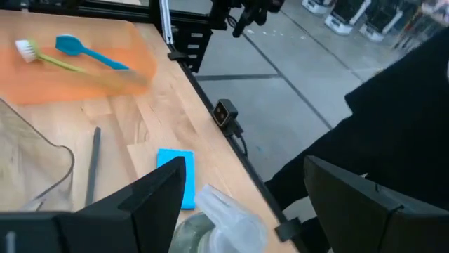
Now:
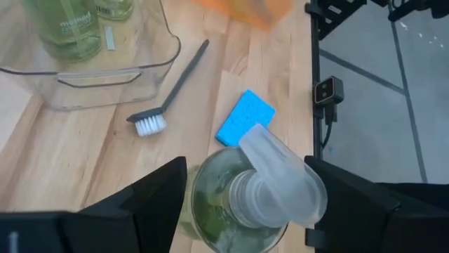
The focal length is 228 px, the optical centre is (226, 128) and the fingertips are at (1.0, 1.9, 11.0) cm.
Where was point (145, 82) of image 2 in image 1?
[54, 201]
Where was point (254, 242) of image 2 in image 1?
out of view
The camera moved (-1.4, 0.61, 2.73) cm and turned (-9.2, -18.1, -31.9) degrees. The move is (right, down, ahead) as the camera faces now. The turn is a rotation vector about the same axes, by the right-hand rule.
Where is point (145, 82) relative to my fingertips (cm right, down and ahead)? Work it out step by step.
In image 1: (54, 201)
Lens distortion: small
Corrected for the turn = (54, 201) rotated by (9.2, 18.1, 31.9) degrees = (145, 89)
Disparity in y = 89 - 82 = 7 px, too small to triangulate
Depth by eye: about 27.4 cm
Right of the camera = (x - centre x) * depth / focal length = (145 - 226) * 27.4 / 228 = -9.7 cm
Down from the camera = (y - centre y) * depth / focal length = (82 - 128) * 27.4 / 228 = -5.5 cm
Offset = (right, down, depth) - fingertips = (-9.7, -5.5, 27.4) - (1.0, 1.9, 11.0) = (-10.7, -7.4, 16.4) cm
Would closing now pinch that exact spot? no
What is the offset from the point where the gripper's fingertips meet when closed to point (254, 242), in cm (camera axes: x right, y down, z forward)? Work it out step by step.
In image 1: out of view, so can't triangulate
Depth by eye: about 9.9 cm
Right of the camera = (x - centre x) * depth / focal length = (254 - 226) * 9.9 / 228 = 1.2 cm
Down from the camera = (y - centre y) * depth / focal length = (242 - 128) * 9.9 / 228 = 5.0 cm
Offset = (right, down, depth) - fingertips = (1.2, 5.0, 9.9) - (1.0, 1.9, 11.0) = (0.2, 3.1, -1.1) cm
Would closing now pinch that exact spot? no
